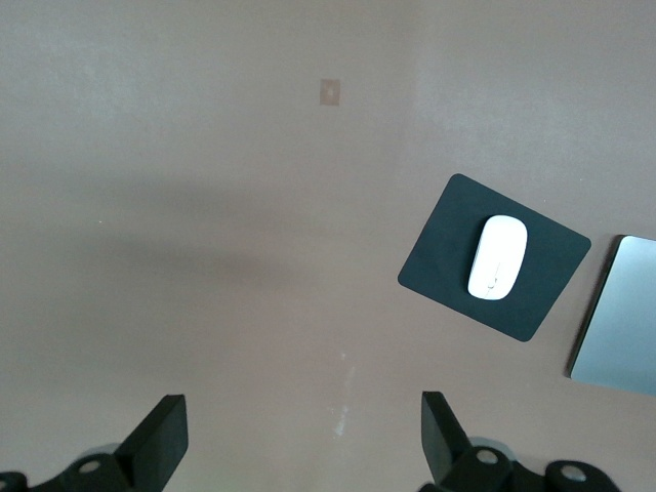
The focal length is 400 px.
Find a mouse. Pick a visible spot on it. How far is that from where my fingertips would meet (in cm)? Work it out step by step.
Where the fingertips would meet: at (306, 400), depth ~ 16.4 cm
Mouse: at (504, 236), depth ~ 49.2 cm
Ahead = object depth - fingertip depth = 49.2 - 16.4 = 32.8 cm
Right of the fingertips ~ 22.6 cm
Down from the fingertips ~ -8.0 cm
Total distance = sqrt(ahead**2 + right**2 + down**2) = sqrt(32.8**2 + 22.6**2 + (-8.0)**2) = 40.6 cm
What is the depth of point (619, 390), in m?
0.555
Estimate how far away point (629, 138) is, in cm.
47.8
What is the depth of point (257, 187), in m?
0.509
